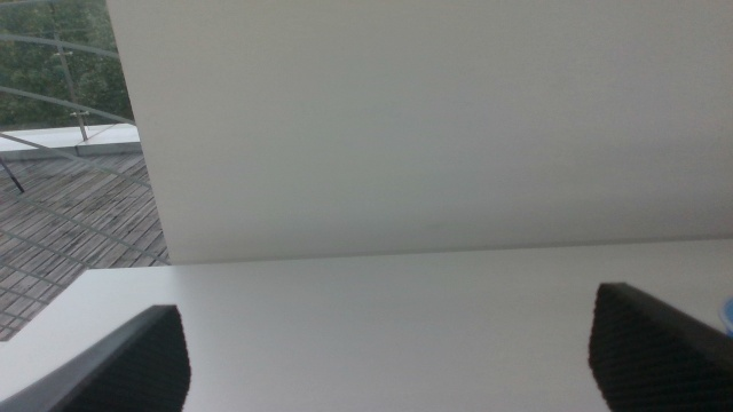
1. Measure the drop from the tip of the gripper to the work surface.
21.4 centimeters
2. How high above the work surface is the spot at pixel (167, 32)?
26.2 centimeters
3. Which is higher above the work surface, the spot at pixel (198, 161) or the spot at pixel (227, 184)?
the spot at pixel (198, 161)
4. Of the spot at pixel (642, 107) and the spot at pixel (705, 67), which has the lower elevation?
the spot at pixel (642, 107)
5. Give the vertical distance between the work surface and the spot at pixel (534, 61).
20.3 centimeters
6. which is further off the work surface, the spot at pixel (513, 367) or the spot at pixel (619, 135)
the spot at pixel (619, 135)
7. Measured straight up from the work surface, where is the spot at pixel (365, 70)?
20.8 centimeters
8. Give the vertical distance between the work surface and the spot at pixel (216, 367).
0.0 centimeters
